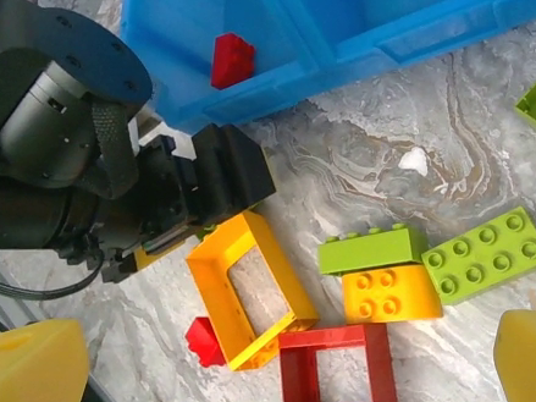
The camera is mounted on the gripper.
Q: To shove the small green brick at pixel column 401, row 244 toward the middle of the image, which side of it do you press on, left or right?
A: right
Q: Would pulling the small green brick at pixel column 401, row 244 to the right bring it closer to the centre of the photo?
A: no
